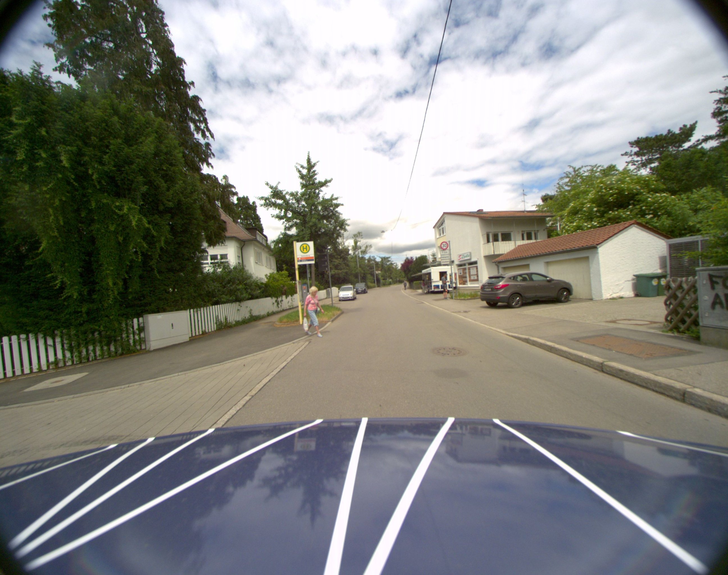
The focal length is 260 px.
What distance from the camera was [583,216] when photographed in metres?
16.4

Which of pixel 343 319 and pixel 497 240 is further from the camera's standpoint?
pixel 497 240

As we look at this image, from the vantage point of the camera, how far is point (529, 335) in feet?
23.6

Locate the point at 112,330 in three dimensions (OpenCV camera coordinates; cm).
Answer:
(-741, 116, 750)

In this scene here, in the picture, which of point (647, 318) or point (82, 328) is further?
point (647, 318)

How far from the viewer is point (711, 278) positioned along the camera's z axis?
4077 millimetres

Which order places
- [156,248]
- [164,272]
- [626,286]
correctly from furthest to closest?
1. [626,286]
2. [164,272]
3. [156,248]

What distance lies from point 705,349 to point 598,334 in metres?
2.11

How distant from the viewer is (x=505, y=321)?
958cm

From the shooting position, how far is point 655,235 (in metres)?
12.1

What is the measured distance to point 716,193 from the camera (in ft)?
44.0

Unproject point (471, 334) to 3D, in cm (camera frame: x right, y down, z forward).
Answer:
(341, 142, 822)

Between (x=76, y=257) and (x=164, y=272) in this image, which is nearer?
(x=76, y=257)

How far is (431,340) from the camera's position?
7.67 m

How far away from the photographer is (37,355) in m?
6.70

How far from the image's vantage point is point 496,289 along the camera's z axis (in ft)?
39.3

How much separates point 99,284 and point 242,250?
18.4 m

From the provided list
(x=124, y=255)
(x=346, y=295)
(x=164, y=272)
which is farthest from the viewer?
(x=346, y=295)

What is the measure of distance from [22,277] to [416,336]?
10794 millimetres

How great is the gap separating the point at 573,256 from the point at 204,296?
17072 millimetres

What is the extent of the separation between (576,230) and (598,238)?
12.1 ft

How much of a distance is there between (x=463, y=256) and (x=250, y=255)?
2301 cm

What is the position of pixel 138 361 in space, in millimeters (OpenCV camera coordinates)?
(-6575, 2055, 7407)
